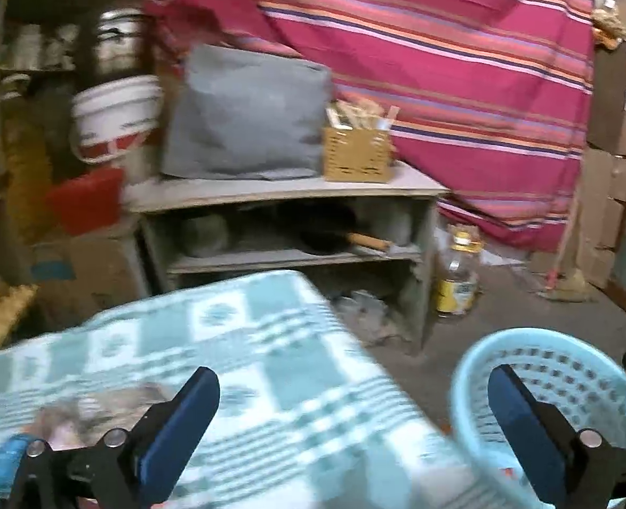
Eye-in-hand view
- the camera and the basket seen at (591, 381) less than 60 centimeters apart?
[a] No
[b] Yes
- b
- From the camera, how far is pixel (462, 503)?
[a] 11.7 centimeters
[b] 28.5 centimeters
[c] 18.2 centimeters
- c
- closest to cam between pixel (354, 119) and pixel (529, 31)?
[a] pixel (529, 31)
[b] pixel (354, 119)
- b
- For this photo, is pixel (147, 86) or pixel (394, 341) closer to the camera?
[a] pixel (147, 86)
[b] pixel (394, 341)
- a
- For this image, is the camera closer to pixel (495, 389) or not, when compared with pixel (124, 494)?
[a] No
[b] Yes
- a
